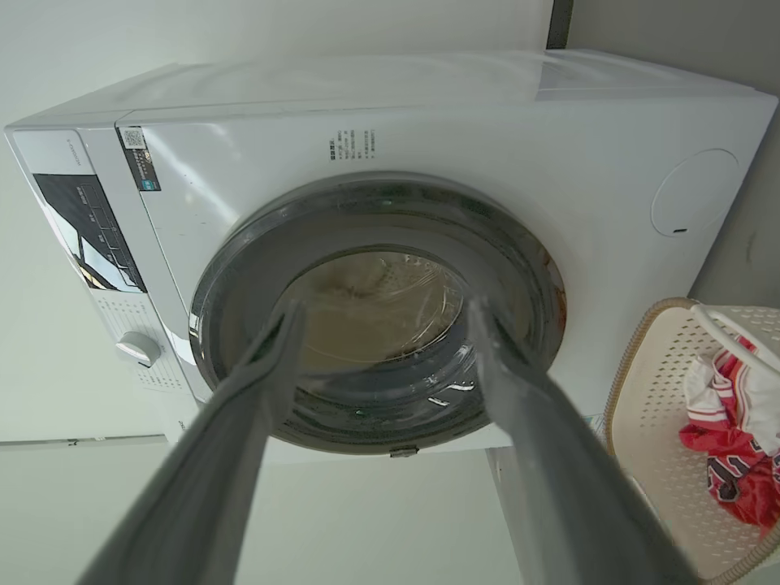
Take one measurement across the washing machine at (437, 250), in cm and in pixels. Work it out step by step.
Real size ≈ 82.8 cm
Endpoints: (76, 273), (716, 234)
Apparent size = √((716 − 76)² + (273 − 234)²) = 641 px
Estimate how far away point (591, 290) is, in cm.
54.9
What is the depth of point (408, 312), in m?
0.595
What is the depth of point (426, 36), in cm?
88.0
